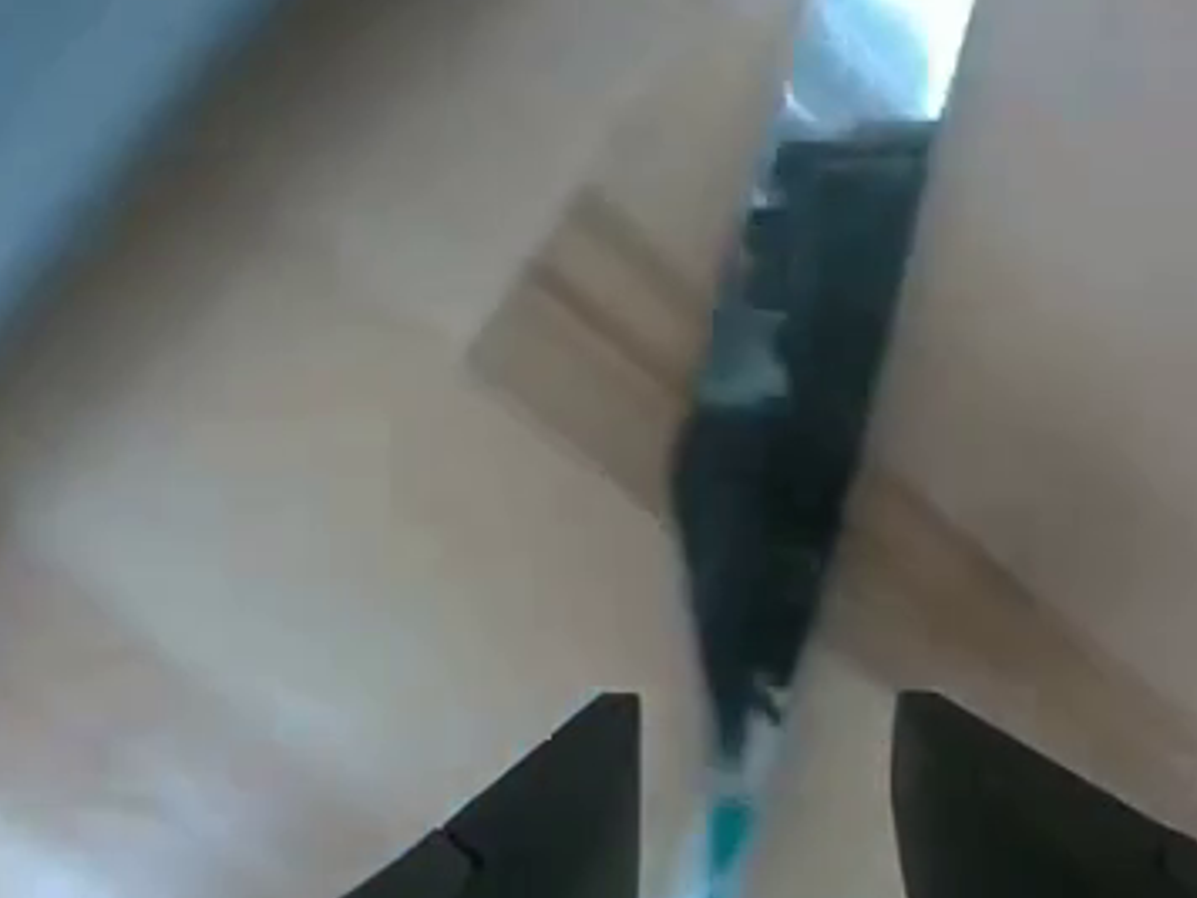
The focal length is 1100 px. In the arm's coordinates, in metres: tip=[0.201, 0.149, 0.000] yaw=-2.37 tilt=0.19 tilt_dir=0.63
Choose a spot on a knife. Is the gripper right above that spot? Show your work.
Knife: pixel (758, 509)
Spot straight below the gripper: (781, 665)
Offset right in the image ~ -0.004 m
Offset up in the image ~ 0.018 m
Image right, in the arm's axes = (cos(yaw), sin(yaw)) = (cos(-2.37), sin(-2.37)) = (-0.717, -0.697)
Image up, in the arm's axes = (-sin(yaw), cos(yaw)) = (0.697, -0.717)
Move = offset right * image right + offset up * image up = -0.004 * (-0.717, -0.697) + 0.018 * (0.697, -0.717) = (0.015, -0.010) m
Target = tip + move = (0.201, 0.149) + (0.015, -0.010) = (0.216, 0.139) m
Length of the move = sqrt(0.015**2 + (-0.010)**2) = 0.018 m
Lined up (within 0.02 m)? 0.018 < 0.02, so yes
